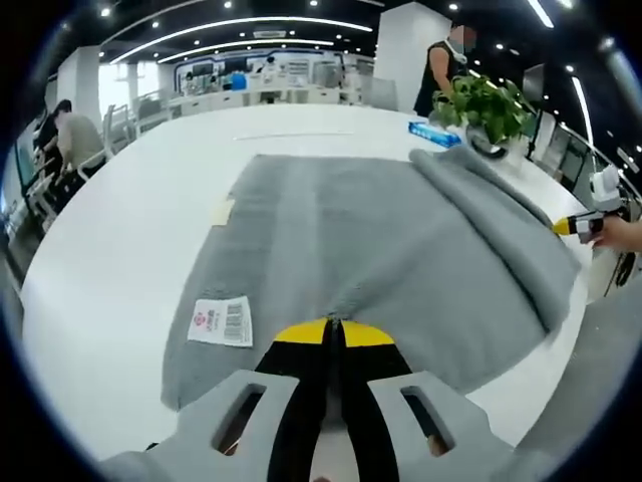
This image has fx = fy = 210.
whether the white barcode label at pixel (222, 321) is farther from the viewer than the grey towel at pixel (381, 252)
nope
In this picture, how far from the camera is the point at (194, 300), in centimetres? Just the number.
11.9
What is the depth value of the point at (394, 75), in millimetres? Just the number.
2631
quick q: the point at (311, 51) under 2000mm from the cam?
nope
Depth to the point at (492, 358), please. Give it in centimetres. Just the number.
10.0
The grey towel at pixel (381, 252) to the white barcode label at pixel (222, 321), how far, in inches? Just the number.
5.0
